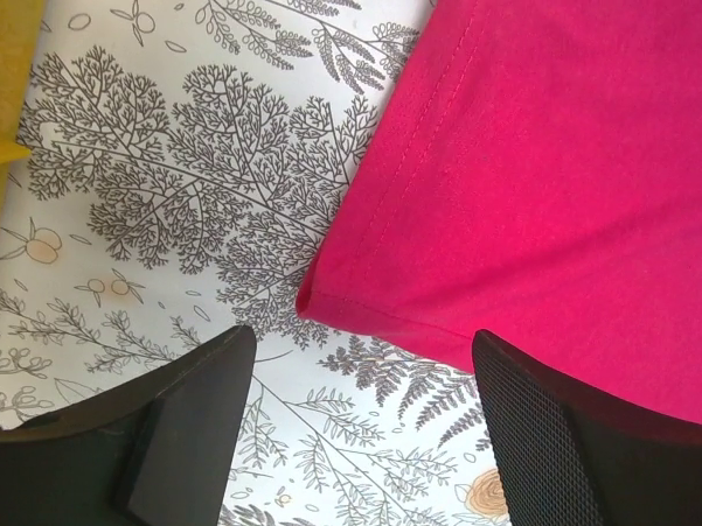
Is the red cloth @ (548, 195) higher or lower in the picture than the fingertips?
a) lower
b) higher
b
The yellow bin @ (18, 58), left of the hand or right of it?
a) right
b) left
b
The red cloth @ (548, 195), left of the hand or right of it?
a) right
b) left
a
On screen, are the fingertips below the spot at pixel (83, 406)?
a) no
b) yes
a
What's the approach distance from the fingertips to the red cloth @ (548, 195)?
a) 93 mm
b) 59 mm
b
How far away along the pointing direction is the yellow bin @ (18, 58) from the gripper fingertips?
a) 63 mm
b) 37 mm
a
